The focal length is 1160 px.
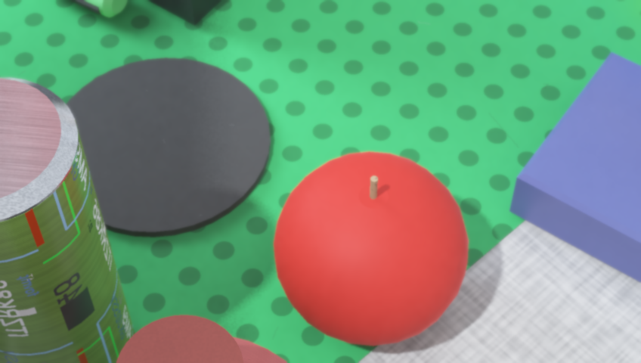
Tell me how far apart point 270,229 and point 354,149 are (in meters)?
0.053

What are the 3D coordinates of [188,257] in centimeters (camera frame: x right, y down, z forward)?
(-5.2, 3.0, 46.2)

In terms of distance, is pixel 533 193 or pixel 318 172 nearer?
pixel 318 172

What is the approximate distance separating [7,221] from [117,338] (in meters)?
0.096

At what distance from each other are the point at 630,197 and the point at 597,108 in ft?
0.146

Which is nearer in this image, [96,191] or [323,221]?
[323,221]

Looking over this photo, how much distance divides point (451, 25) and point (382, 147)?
0.259 feet

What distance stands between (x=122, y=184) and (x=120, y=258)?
0.034 metres

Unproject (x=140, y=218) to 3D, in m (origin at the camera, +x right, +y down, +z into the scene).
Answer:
(-0.072, 0.015, 0.468)

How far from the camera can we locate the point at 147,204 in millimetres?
472

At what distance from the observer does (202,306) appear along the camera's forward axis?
0.448 metres

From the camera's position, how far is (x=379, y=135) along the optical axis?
497 millimetres

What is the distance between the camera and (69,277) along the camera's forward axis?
0.352 m

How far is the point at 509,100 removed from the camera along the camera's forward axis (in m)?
0.508

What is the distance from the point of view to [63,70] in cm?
52.1

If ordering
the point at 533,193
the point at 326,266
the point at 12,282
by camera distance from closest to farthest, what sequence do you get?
the point at 12,282 < the point at 326,266 < the point at 533,193

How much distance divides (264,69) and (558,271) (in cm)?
15.9

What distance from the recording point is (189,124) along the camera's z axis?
49.7 centimetres

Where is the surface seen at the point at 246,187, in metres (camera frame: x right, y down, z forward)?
(-0.030, 0.003, 0.477)

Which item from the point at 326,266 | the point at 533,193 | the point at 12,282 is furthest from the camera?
the point at 533,193

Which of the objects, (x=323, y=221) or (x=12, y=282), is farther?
(x=323, y=221)

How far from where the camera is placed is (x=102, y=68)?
1.710 feet

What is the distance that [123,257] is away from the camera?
1.515 feet
